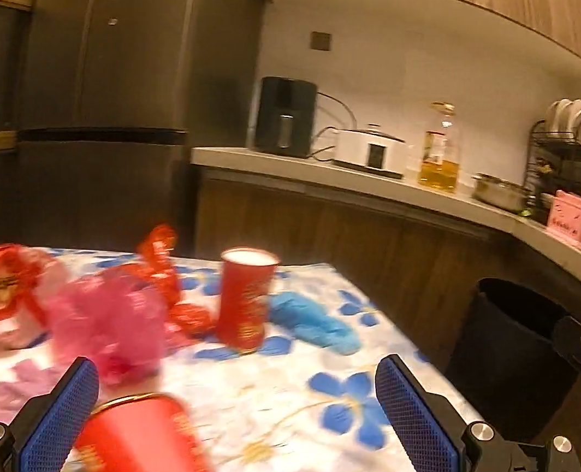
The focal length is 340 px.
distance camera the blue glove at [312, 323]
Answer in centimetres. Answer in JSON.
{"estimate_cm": 35.5}

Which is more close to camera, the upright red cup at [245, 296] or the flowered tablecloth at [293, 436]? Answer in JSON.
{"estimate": "flowered tablecloth"}

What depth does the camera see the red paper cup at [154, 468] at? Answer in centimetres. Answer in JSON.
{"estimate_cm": 12.5}

